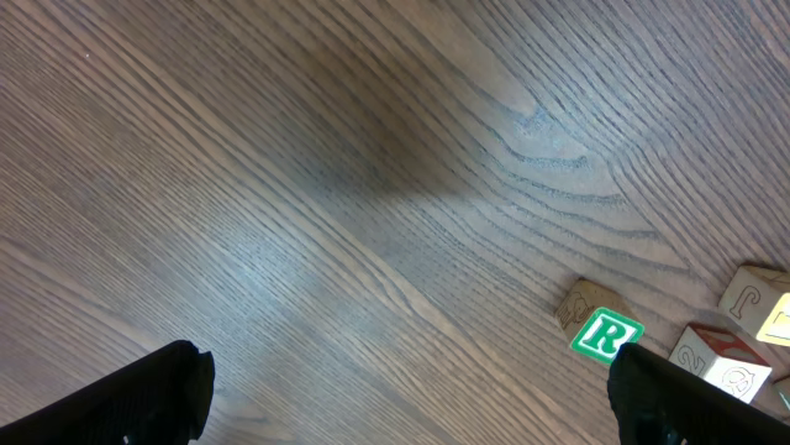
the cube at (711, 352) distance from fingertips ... 22.1cm
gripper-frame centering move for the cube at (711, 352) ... 17.7cm right and 9.1cm down
